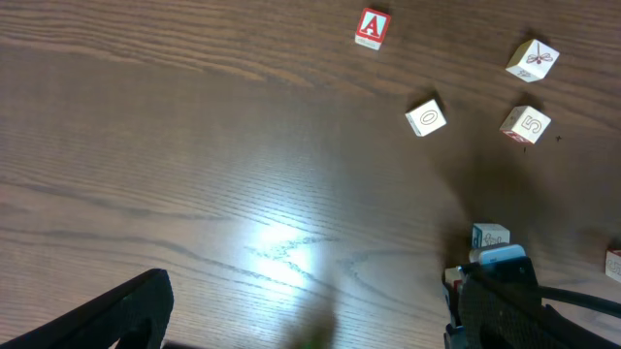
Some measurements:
Which way would a fan aimed from the cube at (425, 117) at the block at (536, 56) push the air, left or right as seen by the camera? Format: JSON
Answer: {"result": "right"}
If a vertical line swept across the image from left to right, which would it hit last: the block at (536, 56) or the cube at (425, 117)? Format: JSON
Answer: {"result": "the block"}
In top-left-origin pixel coordinates, is the y of the block at (536, 56) minus the y of the cube at (425, 117) positive or negative? Format: JSON
Answer: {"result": "negative"}
